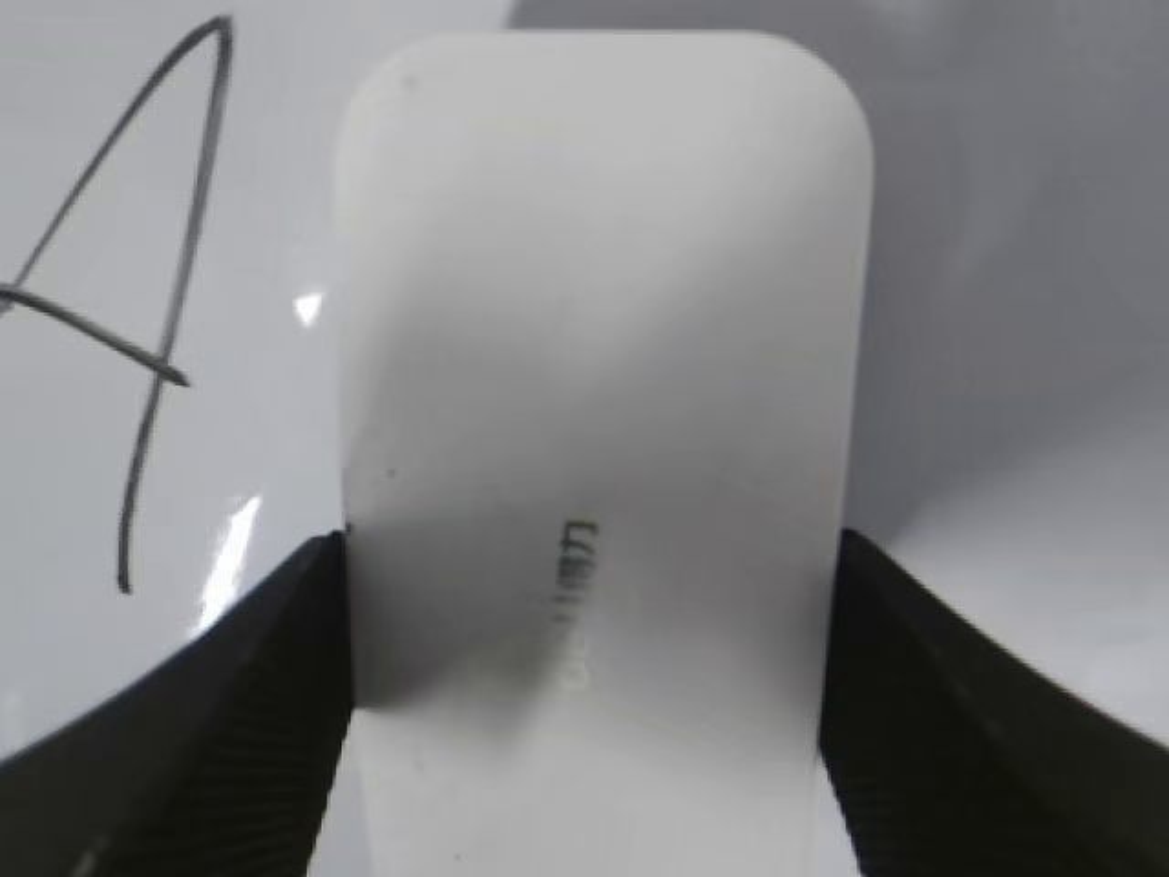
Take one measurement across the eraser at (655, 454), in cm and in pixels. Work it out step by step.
Real span ≈ 6.0 cm
Endpoints: (344, 454), (846, 454)
Span in pixels = 846 − 344 = 502 px
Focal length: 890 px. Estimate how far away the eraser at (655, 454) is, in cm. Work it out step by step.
Distance = focal length × real span ÷ span in pixels = 890 × 6.0 ÷ 502 = 10.6 cm
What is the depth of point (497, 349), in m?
0.104
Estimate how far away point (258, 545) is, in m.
0.170
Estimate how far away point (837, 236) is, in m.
0.099
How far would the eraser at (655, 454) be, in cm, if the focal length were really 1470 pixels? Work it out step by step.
Distance = focal length × real span ÷ span in pixels = 1470 × 6.0 ÷ 502 = 17.6 cm
